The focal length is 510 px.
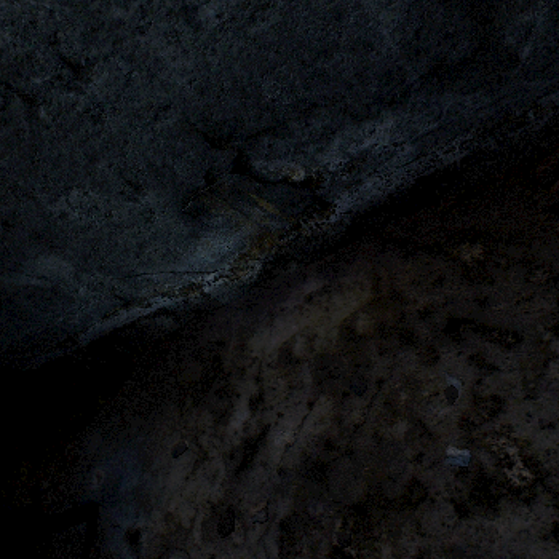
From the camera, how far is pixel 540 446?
8.39 ft

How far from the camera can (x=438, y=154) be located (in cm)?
342

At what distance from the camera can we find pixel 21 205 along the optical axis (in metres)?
3.75

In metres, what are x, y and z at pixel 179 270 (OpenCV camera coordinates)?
(-0.78, -0.07, 4.36)

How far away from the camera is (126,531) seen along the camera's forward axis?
167 inches

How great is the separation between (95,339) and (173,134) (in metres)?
2.59

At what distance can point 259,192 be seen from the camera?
12.1 feet

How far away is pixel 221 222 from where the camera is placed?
3922mm

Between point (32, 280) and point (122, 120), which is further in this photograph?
point (32, 280)

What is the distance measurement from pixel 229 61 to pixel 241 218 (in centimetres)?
123

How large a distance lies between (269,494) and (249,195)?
208cm

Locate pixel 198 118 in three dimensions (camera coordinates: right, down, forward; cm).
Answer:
(-46, -95, 320)

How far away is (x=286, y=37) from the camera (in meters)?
2.79

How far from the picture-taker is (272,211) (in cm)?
384

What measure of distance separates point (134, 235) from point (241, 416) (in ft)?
5.18

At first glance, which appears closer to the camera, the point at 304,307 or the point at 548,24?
the point at 548,24

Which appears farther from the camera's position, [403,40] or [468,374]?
[468,374]

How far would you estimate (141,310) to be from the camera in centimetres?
480

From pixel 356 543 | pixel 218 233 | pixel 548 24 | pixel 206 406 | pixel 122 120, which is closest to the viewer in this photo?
pixel 548 24

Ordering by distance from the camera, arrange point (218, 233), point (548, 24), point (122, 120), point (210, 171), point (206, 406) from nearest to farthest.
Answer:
point (548, 24) < point (122, 120) < point (210, 171) < point (218, 233) < point (206, 406)

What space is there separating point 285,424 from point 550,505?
189cm

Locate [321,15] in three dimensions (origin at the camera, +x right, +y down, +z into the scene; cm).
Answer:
(23, -137, 269)

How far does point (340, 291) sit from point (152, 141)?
1694 millimetres
